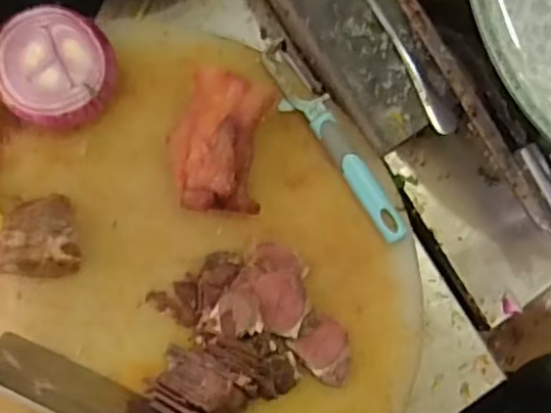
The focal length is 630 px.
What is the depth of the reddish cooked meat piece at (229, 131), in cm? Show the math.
Endpoints: (223, 68), (223, 210)
Actual span ≈ 10.4 cm
Span in pixels = 210 - 68 = 142 px
Distance = focal length · actual span / span in pixels = 630 · 10.4 / 142 = 46.1 cm
